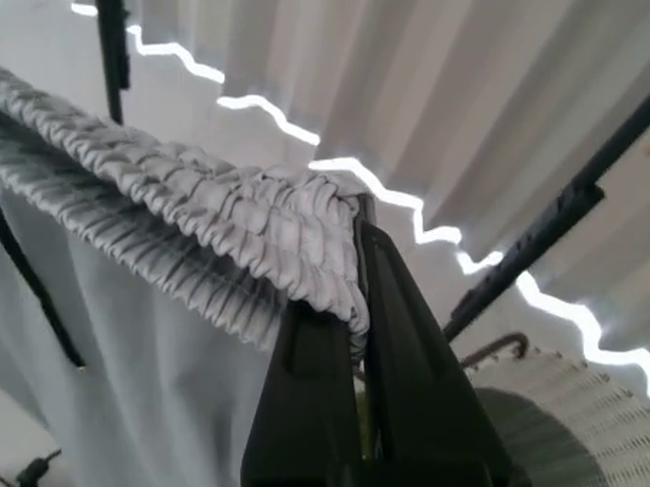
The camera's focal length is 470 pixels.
> How far away from the viewer does the spot at pixel (x=317, y=50) sit, in metres?
1.31 m
> What distance is the spot at pixel (x=235, y=86) from the camera at, in metres?
1.51 m
> So is the spot at pixel (x=560, y=217) further from the camera than 0.21 m, would you say?
Yes
> Can you tell how far the spot at pixel (x=427, y=26) is from the camera, in metres?
1.13 m
> Of the spot at pixel (x=601, y=444) and the spot at pixel (x=63, y=26), which sits deeper in the scene?
The spot at pixel (x=63, y=26)
> Please compute the straight-line distance between the spot at pixel (x=427, y=26) and the spot at pixel (x=601, y=444). Report lengths in metres.
0.95 m
